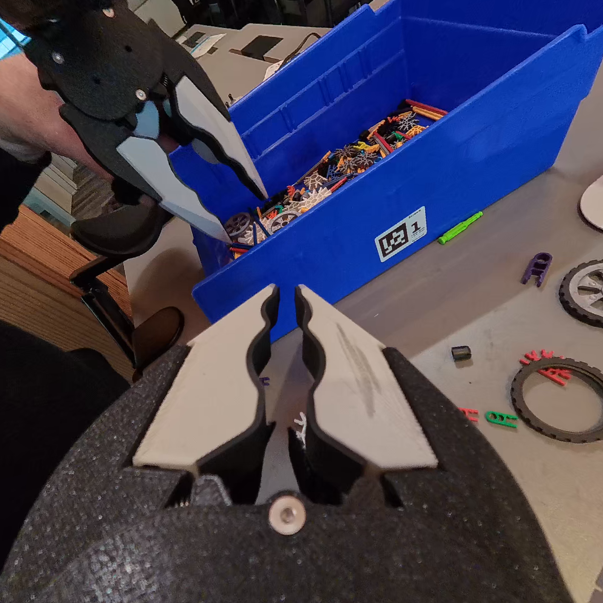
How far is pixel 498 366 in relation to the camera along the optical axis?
18.8cm

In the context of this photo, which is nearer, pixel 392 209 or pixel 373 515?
pixel 373 515

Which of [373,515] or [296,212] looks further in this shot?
[296,212]

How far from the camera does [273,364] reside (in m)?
0.254

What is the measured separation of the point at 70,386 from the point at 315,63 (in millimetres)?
372

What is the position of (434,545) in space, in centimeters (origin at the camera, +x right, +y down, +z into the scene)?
(2.1, 3.9, 4.6)

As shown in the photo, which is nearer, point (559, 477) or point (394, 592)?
point (394, 592)

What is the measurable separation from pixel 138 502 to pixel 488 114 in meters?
0.233

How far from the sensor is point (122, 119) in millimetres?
208

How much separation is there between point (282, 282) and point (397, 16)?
298 mm

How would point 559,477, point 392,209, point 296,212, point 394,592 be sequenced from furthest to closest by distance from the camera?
point 296,212 > point 392,209 > point 559,477 > point 394,592

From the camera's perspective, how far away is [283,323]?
0.812 feet

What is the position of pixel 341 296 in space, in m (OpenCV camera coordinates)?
(0.032, -0.002, 0.256)

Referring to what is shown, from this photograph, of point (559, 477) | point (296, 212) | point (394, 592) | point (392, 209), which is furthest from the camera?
point (296, 212)

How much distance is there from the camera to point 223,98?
1.071 meters

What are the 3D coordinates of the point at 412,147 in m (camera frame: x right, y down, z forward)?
(0.059, -0.082, 0.173)

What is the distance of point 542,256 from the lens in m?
0.211

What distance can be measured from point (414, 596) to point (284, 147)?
37.4 cm

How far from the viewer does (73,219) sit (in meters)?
3.685

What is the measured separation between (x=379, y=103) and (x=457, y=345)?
11.42 inches

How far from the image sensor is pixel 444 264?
0.242 m

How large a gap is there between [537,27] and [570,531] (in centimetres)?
29.4

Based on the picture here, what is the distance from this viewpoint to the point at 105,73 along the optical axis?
19.5 centimetres
